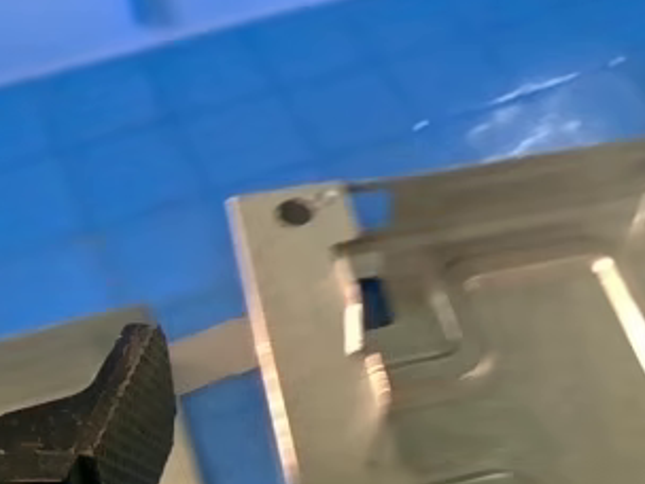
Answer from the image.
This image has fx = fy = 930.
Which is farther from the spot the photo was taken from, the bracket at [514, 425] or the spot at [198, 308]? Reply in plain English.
The spot at [198, 308] is further away.
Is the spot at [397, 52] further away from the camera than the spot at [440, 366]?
yes
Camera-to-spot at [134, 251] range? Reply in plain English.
About 0.279 meters from the camera.
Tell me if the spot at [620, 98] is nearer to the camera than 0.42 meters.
yes
